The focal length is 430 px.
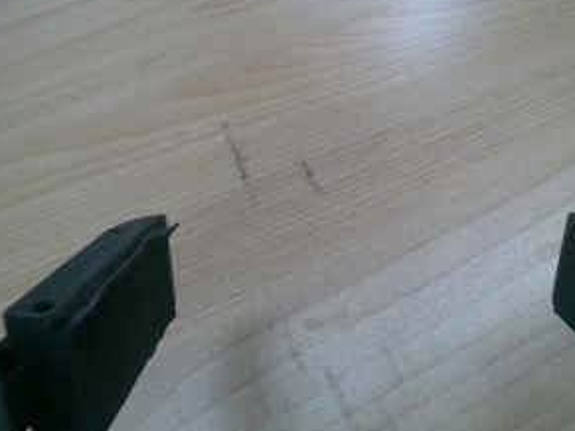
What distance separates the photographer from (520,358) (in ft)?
0.357

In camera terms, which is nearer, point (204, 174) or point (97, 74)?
point (204, 174)

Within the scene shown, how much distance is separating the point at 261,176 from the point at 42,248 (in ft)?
0.260

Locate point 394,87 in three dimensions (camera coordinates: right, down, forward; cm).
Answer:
(4.2, -5.0, 16.4)

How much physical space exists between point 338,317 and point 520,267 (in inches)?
2.17

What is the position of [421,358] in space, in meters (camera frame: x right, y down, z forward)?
(0.036, 0.038, 0.113)

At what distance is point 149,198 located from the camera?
0.156 m

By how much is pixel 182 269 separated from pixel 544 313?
107mm

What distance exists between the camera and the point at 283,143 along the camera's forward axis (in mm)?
158

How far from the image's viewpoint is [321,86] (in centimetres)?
17.0

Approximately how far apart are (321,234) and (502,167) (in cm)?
6.5

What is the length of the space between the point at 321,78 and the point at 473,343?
0.114m

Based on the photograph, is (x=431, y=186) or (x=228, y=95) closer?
(x=431, y=186)

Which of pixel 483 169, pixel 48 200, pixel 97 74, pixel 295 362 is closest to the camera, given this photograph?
pixel 295 362

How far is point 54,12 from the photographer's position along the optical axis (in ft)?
0.745

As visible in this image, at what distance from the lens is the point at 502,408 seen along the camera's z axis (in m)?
0.104

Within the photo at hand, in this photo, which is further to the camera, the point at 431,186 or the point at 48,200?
the point at 48,200

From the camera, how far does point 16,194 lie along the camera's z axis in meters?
0.167

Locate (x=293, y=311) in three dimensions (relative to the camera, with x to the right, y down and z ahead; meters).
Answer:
(0.002, 0.028, 0.126)

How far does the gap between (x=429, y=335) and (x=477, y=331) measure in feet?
0.042

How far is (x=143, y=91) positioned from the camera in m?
0.185

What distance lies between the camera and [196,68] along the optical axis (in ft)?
0.615

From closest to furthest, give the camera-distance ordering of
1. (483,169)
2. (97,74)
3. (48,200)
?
(483,169)
(48,200)
(97,74)
